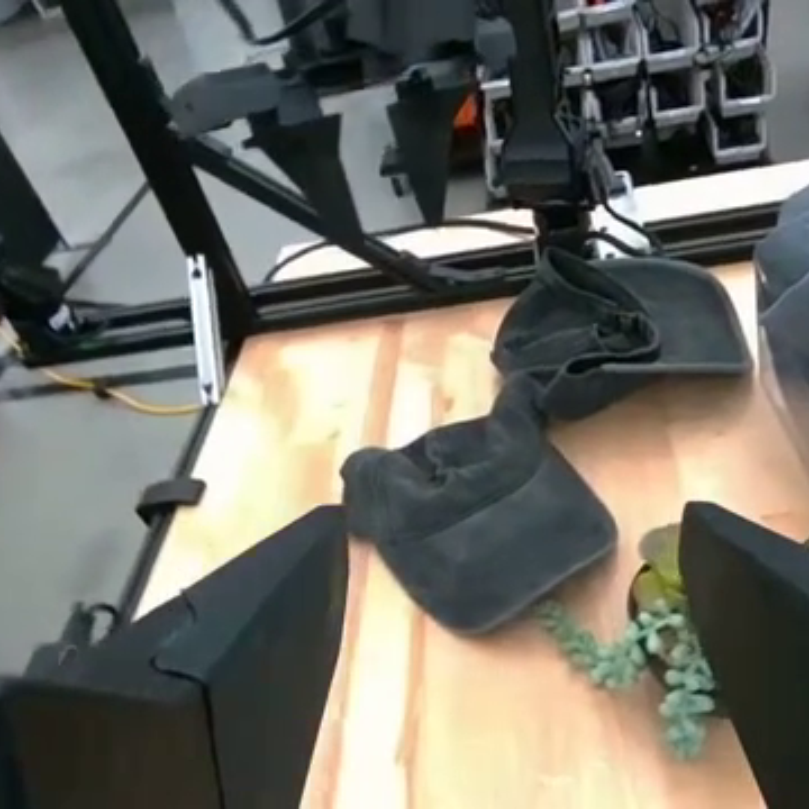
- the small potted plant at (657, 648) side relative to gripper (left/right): Right
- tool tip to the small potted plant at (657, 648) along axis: 21.6 cm
